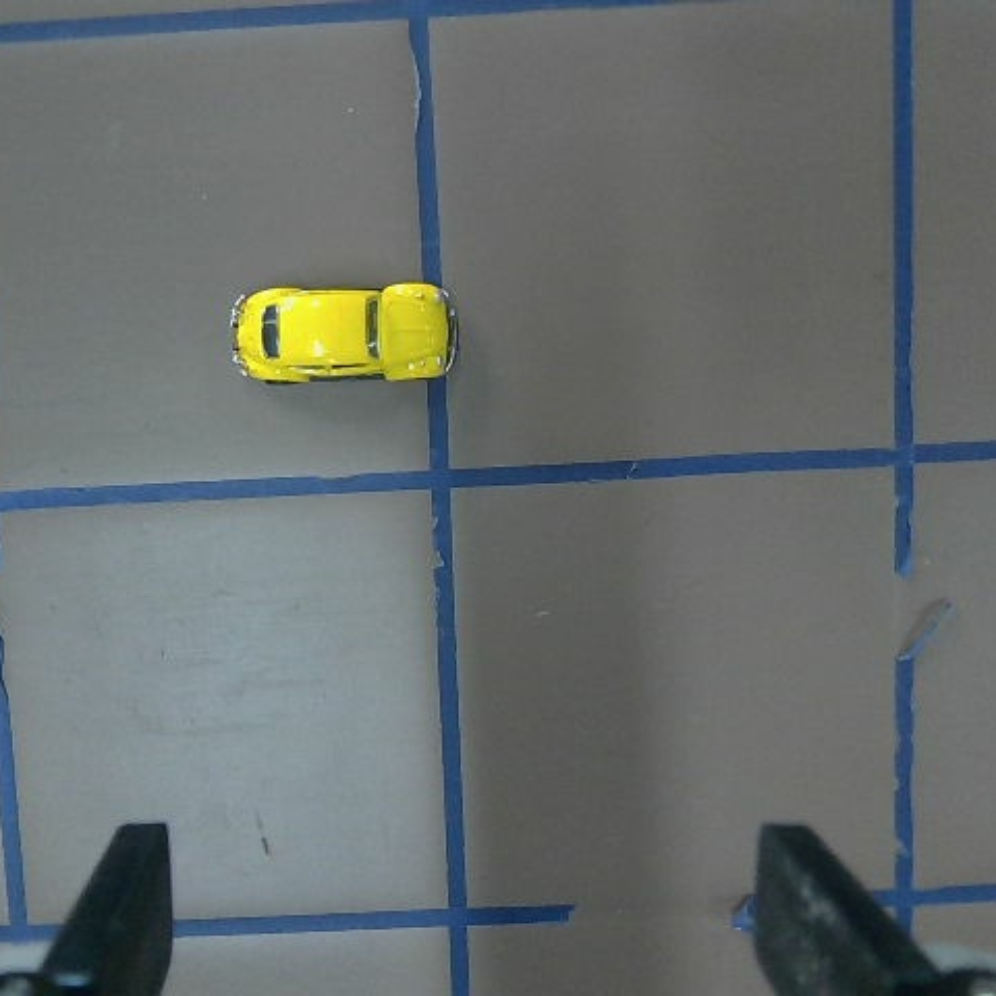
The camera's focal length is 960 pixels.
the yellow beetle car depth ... 470 mm
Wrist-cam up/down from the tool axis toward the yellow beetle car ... Up
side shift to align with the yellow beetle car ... 7 mm left
